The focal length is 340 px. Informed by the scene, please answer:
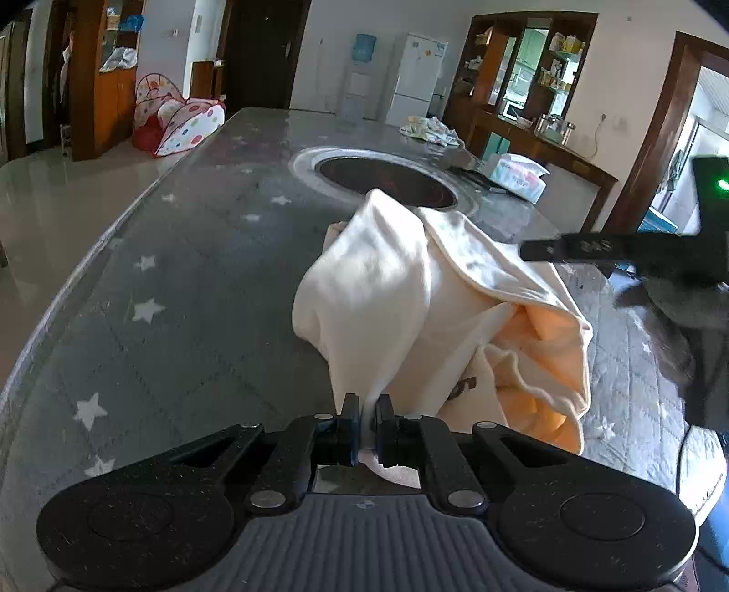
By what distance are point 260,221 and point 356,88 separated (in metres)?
4.220

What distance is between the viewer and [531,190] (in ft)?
2.048

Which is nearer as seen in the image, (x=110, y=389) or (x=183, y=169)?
(x=110, y=389)

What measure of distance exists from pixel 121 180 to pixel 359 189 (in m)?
2.331

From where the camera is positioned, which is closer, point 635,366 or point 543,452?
point 543,452

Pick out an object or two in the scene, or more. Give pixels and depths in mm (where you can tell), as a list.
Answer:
- garment [410,292]
- table [182,273]: 249 mm

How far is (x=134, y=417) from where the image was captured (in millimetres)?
153

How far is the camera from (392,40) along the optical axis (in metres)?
3.108

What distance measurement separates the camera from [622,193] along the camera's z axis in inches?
64.31

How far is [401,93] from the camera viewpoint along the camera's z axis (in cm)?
331.9

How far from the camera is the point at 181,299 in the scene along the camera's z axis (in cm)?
22.8

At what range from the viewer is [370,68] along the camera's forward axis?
3.366 m

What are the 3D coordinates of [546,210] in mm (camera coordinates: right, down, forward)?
(1457, -895, 2386)

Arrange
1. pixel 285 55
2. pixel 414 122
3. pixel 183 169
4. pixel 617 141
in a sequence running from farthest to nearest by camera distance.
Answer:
pixel 285 55 → pixel 617 141 → pixel 414 122 → pixel 183 169

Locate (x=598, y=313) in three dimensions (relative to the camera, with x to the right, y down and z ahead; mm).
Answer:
(296, -9, 363)

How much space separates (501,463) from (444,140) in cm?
101.4

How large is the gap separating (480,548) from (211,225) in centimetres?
34.8

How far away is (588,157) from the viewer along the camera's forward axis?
1.868 meters
